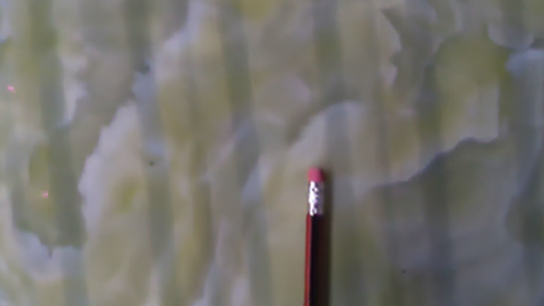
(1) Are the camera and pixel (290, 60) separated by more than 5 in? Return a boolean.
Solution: true
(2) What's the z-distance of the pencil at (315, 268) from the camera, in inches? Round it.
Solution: 11
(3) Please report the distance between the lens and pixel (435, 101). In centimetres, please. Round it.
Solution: 28
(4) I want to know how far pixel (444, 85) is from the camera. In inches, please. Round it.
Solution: 11
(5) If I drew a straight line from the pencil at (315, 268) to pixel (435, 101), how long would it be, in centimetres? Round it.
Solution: 9
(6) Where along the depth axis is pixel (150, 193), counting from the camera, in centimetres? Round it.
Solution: 29
